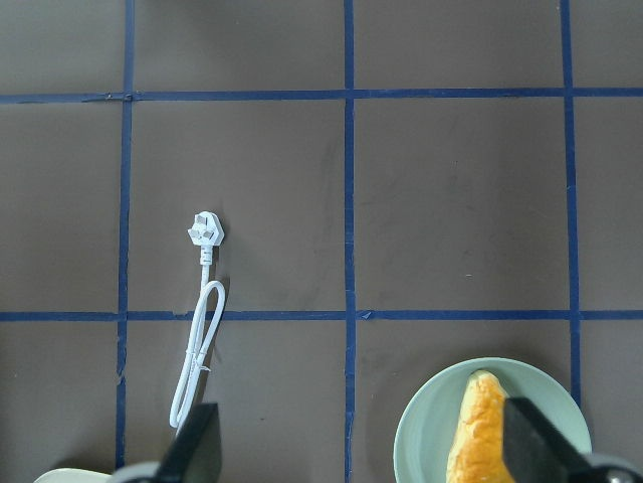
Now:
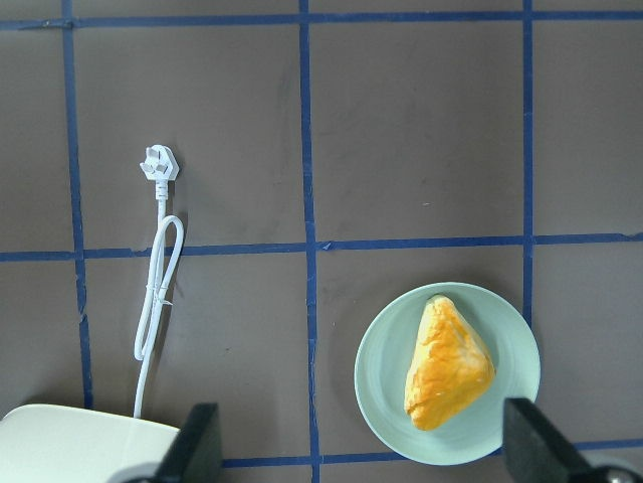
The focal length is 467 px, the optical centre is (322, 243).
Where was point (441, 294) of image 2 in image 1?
[485, 369]
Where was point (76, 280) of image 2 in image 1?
[117, 341]
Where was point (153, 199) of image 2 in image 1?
[197, 264]
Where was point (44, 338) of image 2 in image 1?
[81, 399]
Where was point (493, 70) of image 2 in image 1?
[535, 145]
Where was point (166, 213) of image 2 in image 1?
[209, 278]
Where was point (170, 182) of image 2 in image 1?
[215, 248]
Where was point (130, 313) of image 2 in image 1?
[167, 377]
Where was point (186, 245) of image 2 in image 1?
[227, 309]
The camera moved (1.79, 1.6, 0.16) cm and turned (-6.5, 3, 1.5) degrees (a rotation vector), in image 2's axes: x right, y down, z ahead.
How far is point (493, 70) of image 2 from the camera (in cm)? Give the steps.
In image 1: (535, 145)
Lens distortion: small
Corrected for the turn = (535, 145) rotated by (6.5, -3, -1.5) degrees = (509, 86)
Shift in x = 509 - 493 = 16 px
Pixels from centre = 509 - 322 = 187 px
Depth = (focal length · move right - pixels from centre · move ahead) / shift = (467 · 1.79 - 187 · 0.16) / 16 = (835.93 - 29.92) / 16 = 806.01 / 16 = 50.4 cm
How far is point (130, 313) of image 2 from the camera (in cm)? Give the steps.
In image 1: (167, 377)
Lens distortion: small
Corrected for the turn = (167, 377) rotated by (6.5, -3, -1.5) degrees = (147, 327)
Shift in x = 147 - 130 = 17 px
Pixels from centre = 147 - 322 = -175 px
Depth = (focal length · move right - pixels from centre · move ahead) / shift = (467 · 1.79 - (-175) · 0.16) / 17 = (835.93 - (-28)) / 17 = 863.93 / 17 = 50.8 cm
